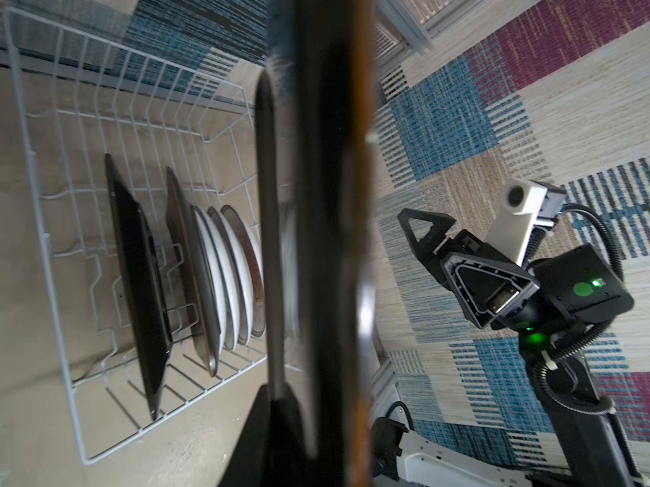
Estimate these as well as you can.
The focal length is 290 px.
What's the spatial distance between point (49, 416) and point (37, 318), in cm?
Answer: 10.6 cm
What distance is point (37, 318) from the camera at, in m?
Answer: 0.319 m
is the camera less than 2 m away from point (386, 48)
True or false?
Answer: true
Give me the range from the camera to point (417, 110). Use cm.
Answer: 76.0 cm
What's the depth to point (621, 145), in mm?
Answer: 576 mm
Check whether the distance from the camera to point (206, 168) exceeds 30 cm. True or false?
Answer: true
